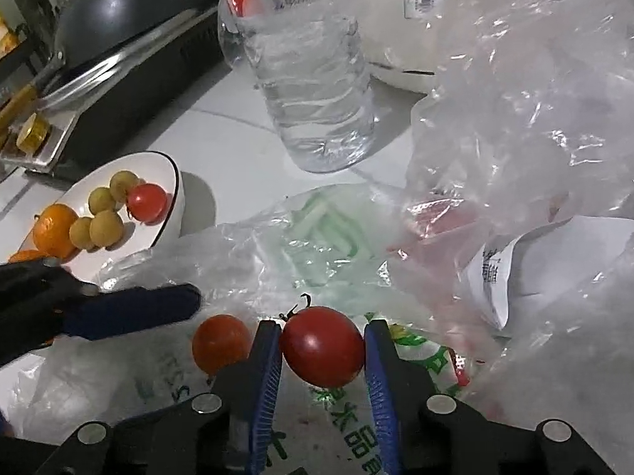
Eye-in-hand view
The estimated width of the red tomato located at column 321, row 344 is 0.027m.
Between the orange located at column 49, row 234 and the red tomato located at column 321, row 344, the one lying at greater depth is the orange.
